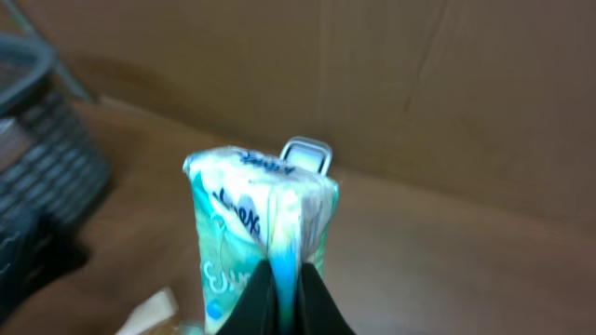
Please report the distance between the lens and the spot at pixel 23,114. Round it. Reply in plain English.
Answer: The depth of the spot at pixel 23,114 is 0.41 m.
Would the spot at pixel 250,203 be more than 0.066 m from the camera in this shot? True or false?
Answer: true
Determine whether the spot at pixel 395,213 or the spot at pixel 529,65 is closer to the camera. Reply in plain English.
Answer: Looking at the spot at pixel 395,213 and the spot at pixel 529,65, the camera sits closer to the spot at pixel 529,65.
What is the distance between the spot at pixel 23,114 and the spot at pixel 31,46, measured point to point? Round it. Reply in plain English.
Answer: Taking depth into account, the spot at pixel 23,114 and the spot at pixel 31,46 are 0.13 m apart.
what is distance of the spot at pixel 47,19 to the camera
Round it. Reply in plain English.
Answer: The camera is separated from the spot at pixel 47,19 by 0.64 m.
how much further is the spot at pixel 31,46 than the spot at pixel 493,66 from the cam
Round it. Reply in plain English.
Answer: With the spot at pixel 493,66 set to zero depth, the spot at pixel 31,46 sits at 0.10 m.
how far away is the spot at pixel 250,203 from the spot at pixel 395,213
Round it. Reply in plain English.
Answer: A string stretched from the spot at pixel 395,213 to the spot at pixel 250,203 would measure 0.51 m.
